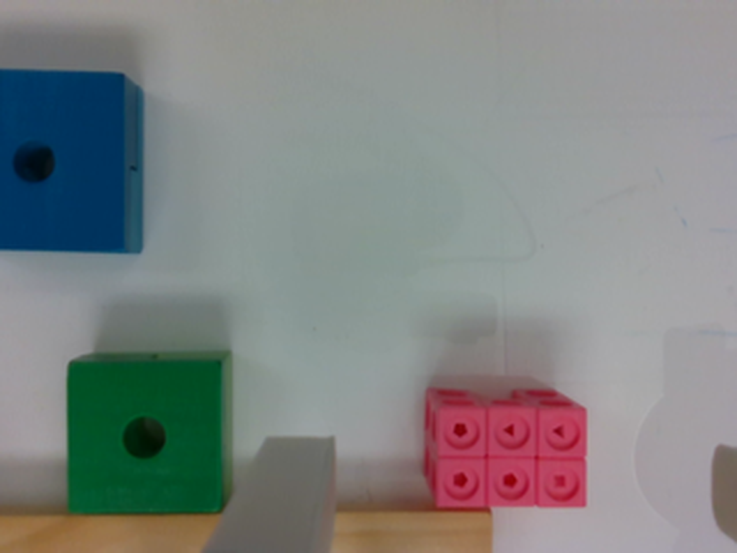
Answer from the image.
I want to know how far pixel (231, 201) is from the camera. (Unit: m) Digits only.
0.308
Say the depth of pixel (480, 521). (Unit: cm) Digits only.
29.7
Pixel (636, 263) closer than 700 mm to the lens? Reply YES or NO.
YES
